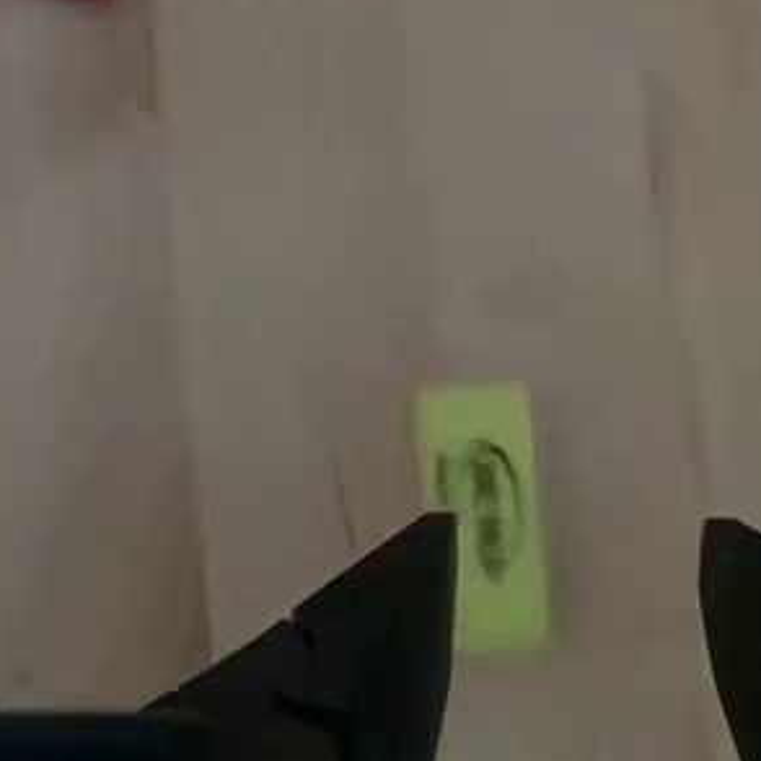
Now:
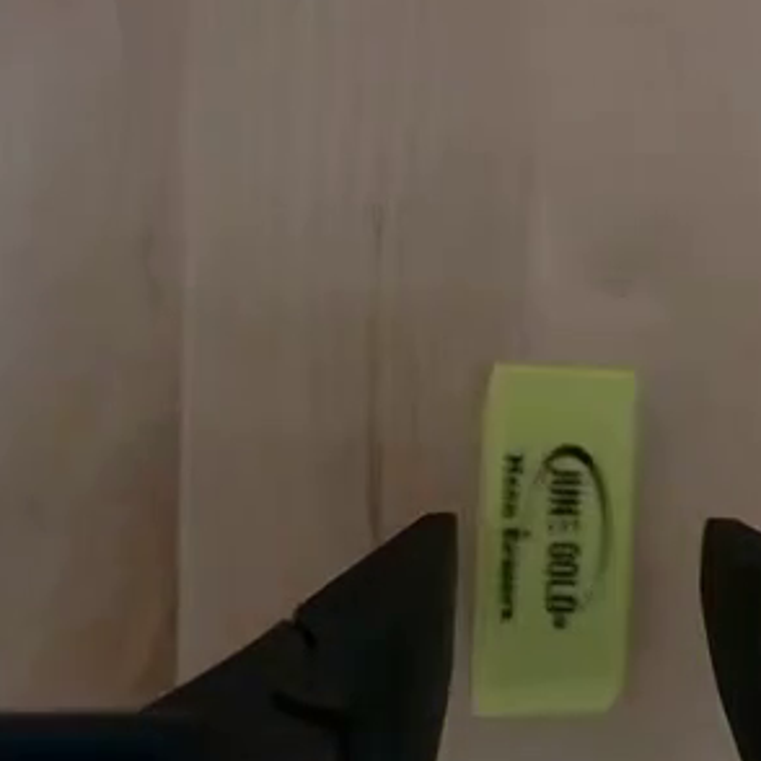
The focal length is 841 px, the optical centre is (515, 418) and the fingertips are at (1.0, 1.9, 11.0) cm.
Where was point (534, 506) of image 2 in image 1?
[462, 492]
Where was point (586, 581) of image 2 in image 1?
[509, 544]
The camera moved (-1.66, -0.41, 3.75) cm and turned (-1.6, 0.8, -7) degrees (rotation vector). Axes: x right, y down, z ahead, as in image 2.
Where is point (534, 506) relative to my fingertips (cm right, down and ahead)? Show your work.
Same point in image 1: (462, 492)
Lens distortion: small
Corrected for the turn = (462, 492) rotated by (1.6, -0.8, 7) degrees = (443, 461)
Shift in x = 443 - 534 = -91 px
Pixels from centre = 443 - 515 = -72 px
Depth = (focal length * move right - pixels from centre * move ahead) / shift = (841 * (-1.66) - (-72) * 3.75) / (-91) = (-1396.06 - (-270)) / (-91) = -1126.06 / (-91) = 12.4 cm
Right of the camera = (x - centre x) * depth / focal length = (534 - 515) * 12.4 / 841 = 0.3 cm
Down from the camera = (y - centre y) * depth / focal length = (506 - 418) * 12.4 / 841 = 1.3 cm
From the fingertips = (right, down, depth) - fingertips = (0.3, 1.3, 12.4) - (1.0, 1.9, 11.0) = (-0.7, -0.6, 1.4) cm
Would the fingertips close on that exact spot? no
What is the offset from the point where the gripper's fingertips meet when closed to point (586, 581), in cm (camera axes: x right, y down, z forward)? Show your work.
Same point in image 1: (509, 544)
Lens distortion: small
Corrected for the turn = (509, 544) rotated by (1.6, -0.8, 7) degrees = (483, 518)
Shift in x = 483 - 586 = -103 px
Pixels from centre = 483 - 515 = -32 px
Depth = (focal length * move right - pixels from centre * move ahead) / shift = (841 * (-1.66) - (-32) * 3.75) / (-103) = (-1396.06 - (-120)) / (-103) = -1276.06 / (-103) = 12.4 cm
Right of the camera = (x - centre x) * depth / focal length = (586 - 515) * 12.4 / 841 = 1.0 cm
Down from the camera = (y - centre y) * depth / focal length = (581 - 418) * 12.4 / 841 = 2.4 cm
From the fingertips = (right, down, depth) - fingertips = (1.0, 2.4, 12.4) - (1.0, 1.9, 11.0) = (0.0, 0.5, 1.4) cm
Would the fingertips close on that exact spot? maybe
